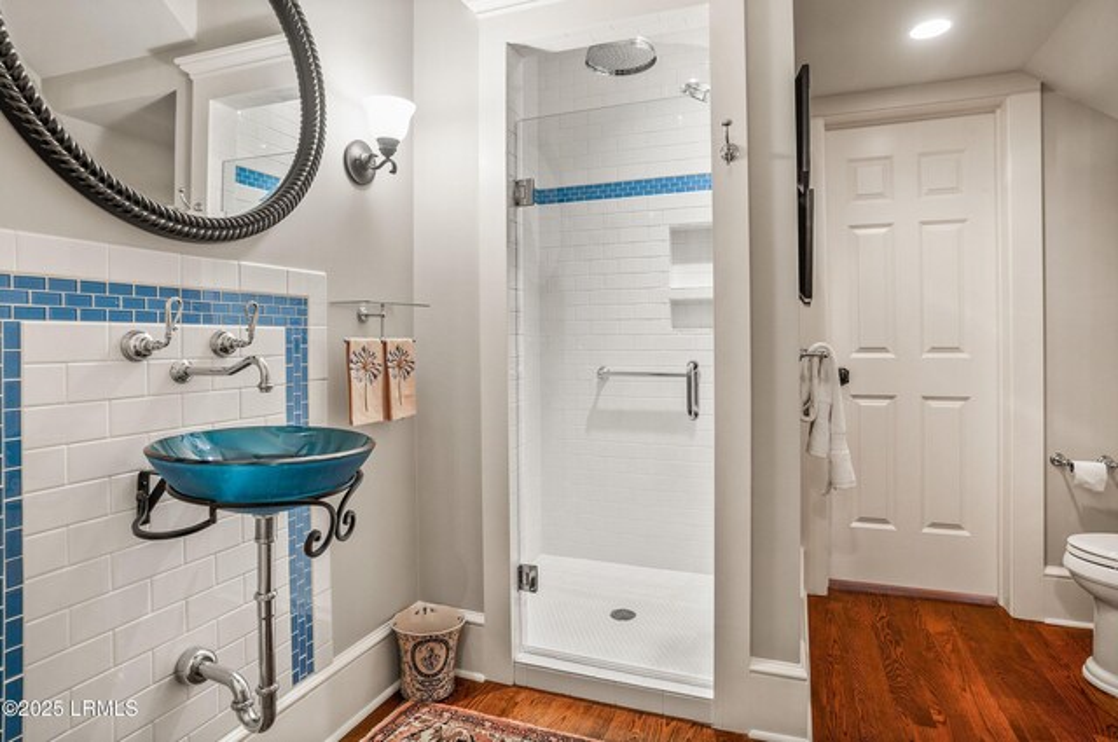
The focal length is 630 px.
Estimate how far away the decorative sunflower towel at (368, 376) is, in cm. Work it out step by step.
Endpoints: (364, 338), (368, 425)
Actual size ~ 26.7 cm
Size in pixels = sqrt((368 - 364)**2 + (425 - 338)**2) = 87 px
Depth = focal length * actual size / size in pixels = 630 * 26.7 / 87 = 193.3 cm
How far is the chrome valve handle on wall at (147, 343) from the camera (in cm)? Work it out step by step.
Endpoints: (120, 352), (182, 301)
Actual size ~ 16.9 cm
Size in pixels = sqrt((182 - 120)**2 + (352 - 301)**2) = 80 px
Depth = focal length * actual size / size in pixels = 630 * 16.9 / 80 = 133.1 cm
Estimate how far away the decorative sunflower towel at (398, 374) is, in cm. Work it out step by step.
Endpoints: (399, 338), (403, 419)
Actual size ~ 26.4 cm
Size in pixels = sqrt((403 - 399)**2 + (419 - 338)**2) = 81 px
Depth = focal length * actual size / size in pixels = 630 * 26.4 / 81 = 205.3 cm
